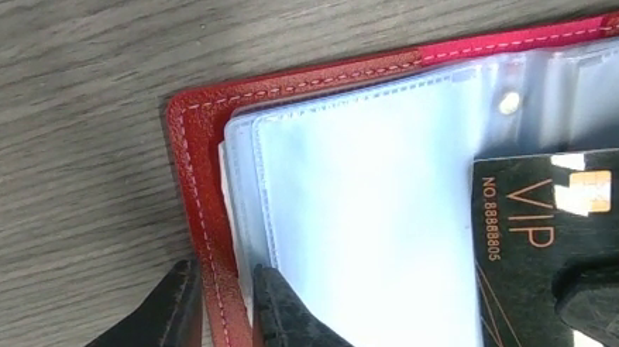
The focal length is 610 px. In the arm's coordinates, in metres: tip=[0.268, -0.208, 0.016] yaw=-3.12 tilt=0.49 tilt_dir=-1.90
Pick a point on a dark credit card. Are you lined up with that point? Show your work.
Dark credit card: at (614, 206)
Going straight down, the gripper lands at: (219, 271)
Error right in the image ≈ 0.090 m
Error up in the image ≈ 0.019 m
Image right, in the arm's axes = (cos(yaw), sin(yaw)) = (cos(-3.12), sin(-3.12)) = (-1.000, -0.022)
Image up, in the arm's axes = (-sin(yaw), cos(yaw)) = (0.022, -1.000)
Move = error right × image right + error up × image up = 0.090 × (-1.000, -0.022) + 0.019 × (0.022, -1.000) = (-0.090, -0.021) m
New position = tip + move = (0.268, -0.208) + (-0.090, -0.021) = (0.178, -0.229) m
Length of the move = √((-0.090)² + (-0.021)²) = 0.092 m
Lined up (within 0.02 m)? 0.092 ≥ 0.02, so no
